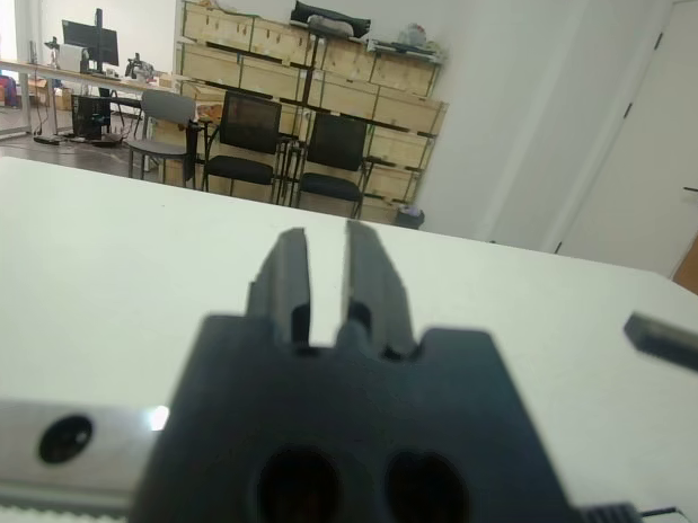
Query: From where this photo was taken, how far away is the point at [609, 121] (cm)?
Result: 239 cm or so.
Query: Give me the range from the camera to the point at [537, 200]. (in cm)
Result: It's 273 cm away.
Query: The point at [394, 180] closer than 100 cm to the lens?
Result: no
Query: How far back from the lens is the point at [633, 15] (cm)?
Result: It's about 217 cm away.
Query: How far does the point at [408, 244] lie from the point of view of this shot (cm)?
Result: Around 63 cm.
Query: From this vantage point, how far off is the point at [292, 25] (cm)?
Result: About 256 cm.
